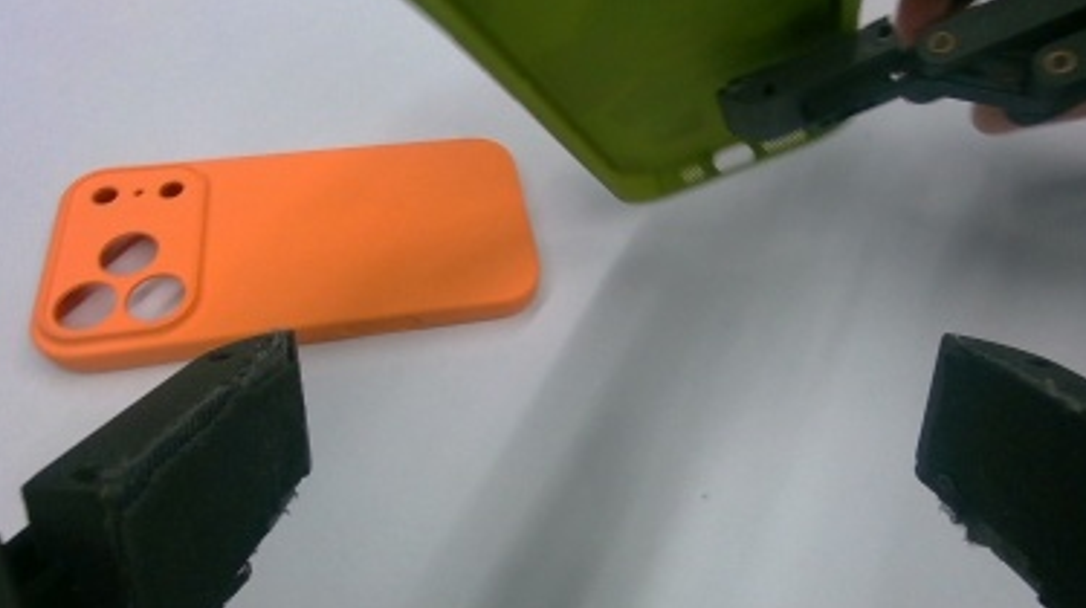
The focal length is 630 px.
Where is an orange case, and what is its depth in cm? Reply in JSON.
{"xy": [291, 250], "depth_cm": 20.5}
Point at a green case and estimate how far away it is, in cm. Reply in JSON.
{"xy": [638, 65], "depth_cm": 14.8}
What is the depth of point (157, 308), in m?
0.190
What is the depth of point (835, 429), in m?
0.205
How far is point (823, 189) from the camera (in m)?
0.262
